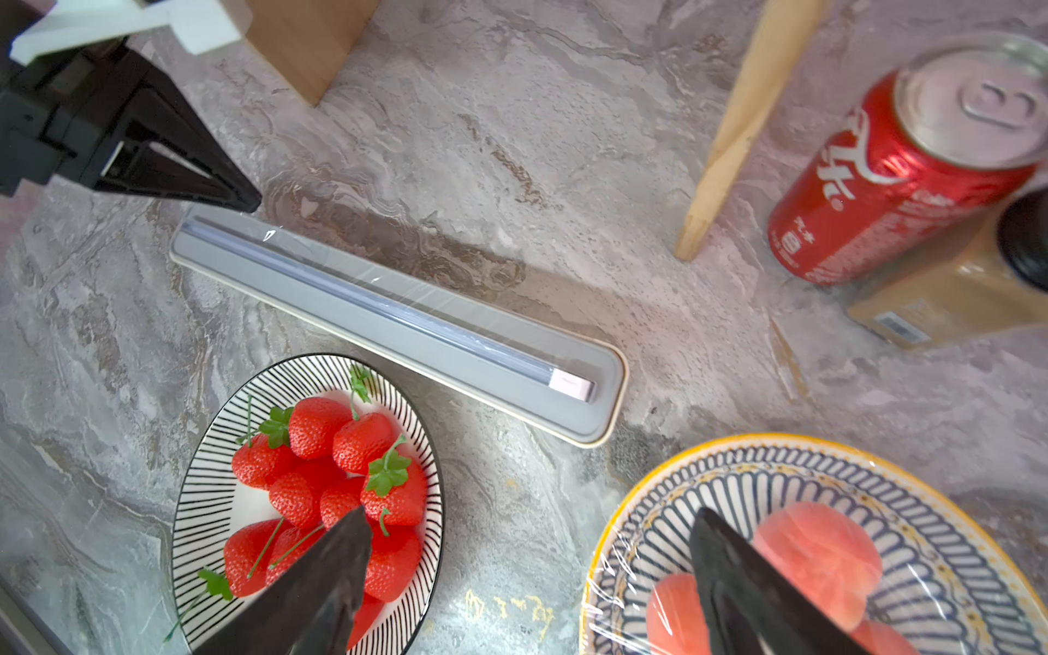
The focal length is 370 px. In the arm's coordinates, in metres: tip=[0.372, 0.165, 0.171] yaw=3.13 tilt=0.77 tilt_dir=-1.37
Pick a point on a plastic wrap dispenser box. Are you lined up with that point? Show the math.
Plastic wrap dispenser box: pixel (397, 323)
Spot straight below the gripper: (573, 473)
Offset right in the image ≈ -0.102 m
Offset up in the image ≈ 0.083 m
Image right, in the arm's axes = (cos(yaw), sin(yaw)) = (cos(3.13), sin(3.13)) = (-1.000, 0.012)
Image up, in the arm's axes = (-sin(yaw), cos(yaw)) = (-0.012, -1.000)
Move = offset right × image right + offset up × image up = -0.102 × (-1.000, 0.012) + 0.083 × (-0.012, -1.000) = (0.101, -0.084) m
Target = tip + move = (0.372, 0.165) + (0.101, -0.084) = (0.473, 0.081) m
Length of the move = √(0.101² + (-0.084)²) = 0.131 m
Lined up (within 0.02 m)? 0.131 ≥ 0.02, so no
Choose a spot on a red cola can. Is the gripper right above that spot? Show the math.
Red cola can: pixel (907, 159)
Spot straight below the gripper: (573, 473)
Offset right in the image ≈ 0.140 m
Offset up in the image ≈ 0.120 m
Image right, in the arm's axes = (cos(yaw), sin(yaw)) = (cos(3.13), sin(3.13)) = (-1.000, 0.012)
Image up, in the arm's axes = (-sin(yaw), cos(yaw)) = (-0.012, -1.000)
Move = offset right × image right + offset up × image up = 0.140 × (-1.000, 0.012) + 0.120 × (-0.012, -1.000) = (-0.141, -0.118) m
Target = tip + move = (0.372, 0.165) + (-0.141, -0.118) = (0.231, 0.047) m
Length of the move = √((-0.141)² + (-0.118)²) = 0.184 m
Lined up (within 0.02 m)? 0.184 ≥ 0.02, so no
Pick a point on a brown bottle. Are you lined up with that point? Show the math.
Brown bottle: pixel (953, 301)
Spot straight below the gripper: (573, 473)
Offset right in the image ≈ 0.179 m
Offset up in the image ≈ 0.080 m
Image right, in the arm's axes = (cos(yaw), sin(yaw)) = (cos(3.13), sin(3.13)) = (-1.000, 0.012)
Image up, in the arm's axes = (-sin(yaw), cos(yaw)) = (-0.012, -1.000)
Move = offset right × image right + offset up × image up = 0.179 × (-1.000, 0.012) + 0.080 × (-0.012, -1.000) = (-0.180, -0.078) m
Target = tip + move = (0.372, 0.165) + (-0.180, -0.078) = (0.192, 0.087) m
Length of the move = √((-0.180)² + (-0.078)²) = 0.196 m
Lined up (within 0.02 m)? 0.196 ≥ 0.02, so no
